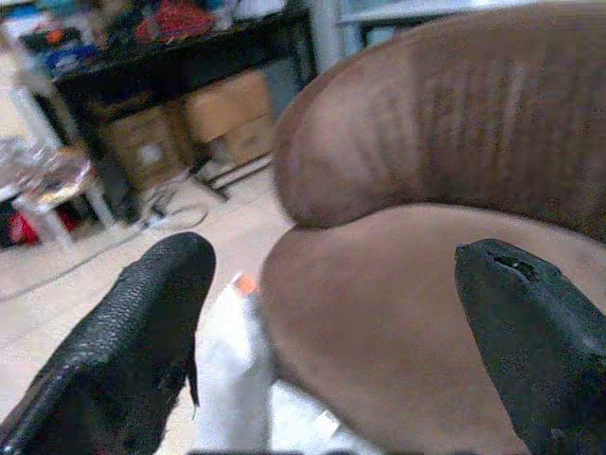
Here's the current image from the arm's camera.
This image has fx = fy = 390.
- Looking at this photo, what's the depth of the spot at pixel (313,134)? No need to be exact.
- 31 in
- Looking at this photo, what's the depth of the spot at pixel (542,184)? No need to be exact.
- 28 in
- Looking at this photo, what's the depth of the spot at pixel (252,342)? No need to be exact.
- 26 in
